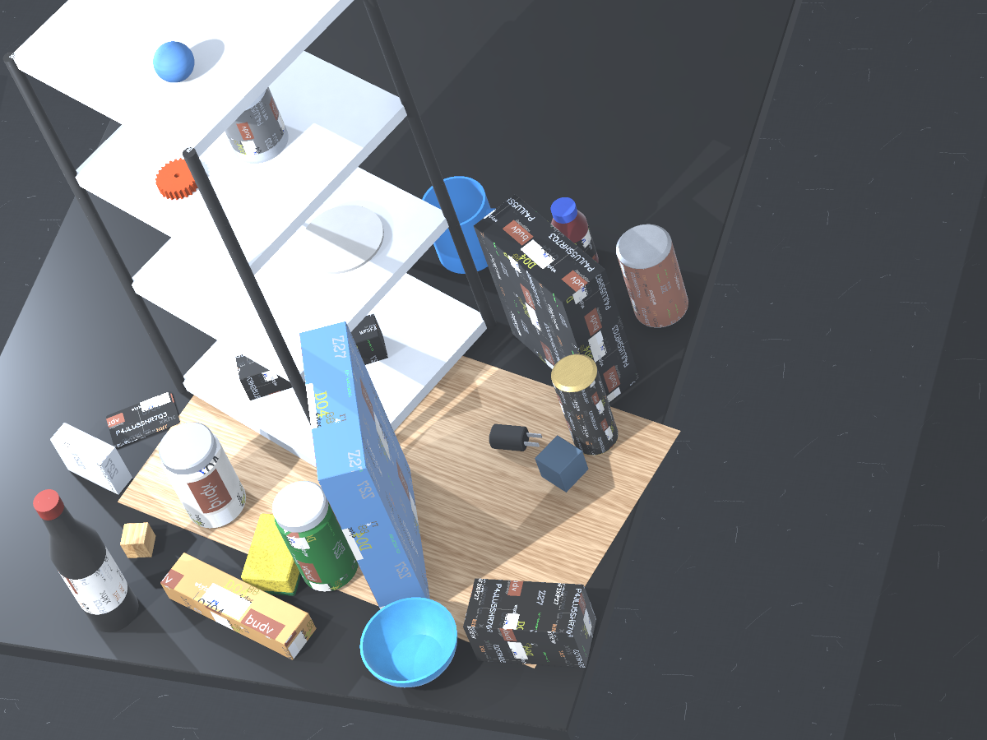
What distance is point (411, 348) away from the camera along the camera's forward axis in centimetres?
349.0

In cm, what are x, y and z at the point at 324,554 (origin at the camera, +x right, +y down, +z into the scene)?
(-19.0, 20.8, 326.1)

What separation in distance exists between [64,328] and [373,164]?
0.445 metres

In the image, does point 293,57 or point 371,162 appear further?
point 371,162

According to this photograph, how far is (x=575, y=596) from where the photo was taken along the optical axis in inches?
124.17

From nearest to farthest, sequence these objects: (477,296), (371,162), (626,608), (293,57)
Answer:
1. (293,57)
2. (477,296)
3. (371,162)
4. (626,608)

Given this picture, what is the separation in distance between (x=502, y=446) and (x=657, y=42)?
0.650 metres

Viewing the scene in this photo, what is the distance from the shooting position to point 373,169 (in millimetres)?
3703

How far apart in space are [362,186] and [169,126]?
0.465m

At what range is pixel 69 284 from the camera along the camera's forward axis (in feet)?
12.147

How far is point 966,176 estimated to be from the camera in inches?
181.71

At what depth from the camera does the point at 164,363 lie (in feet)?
11.495

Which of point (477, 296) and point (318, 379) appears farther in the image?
point (477, 296)

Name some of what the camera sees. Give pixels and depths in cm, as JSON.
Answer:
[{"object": "gear", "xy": [175, 180], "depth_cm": 317.9}, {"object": "box", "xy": [362, 466], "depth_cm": 305.2}]

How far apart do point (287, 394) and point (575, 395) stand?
1.358ft

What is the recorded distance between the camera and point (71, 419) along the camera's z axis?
11.700 feet

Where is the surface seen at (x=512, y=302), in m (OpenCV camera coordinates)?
(0.022, -0.080, 3.398)

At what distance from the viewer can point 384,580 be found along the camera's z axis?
10.542 feet
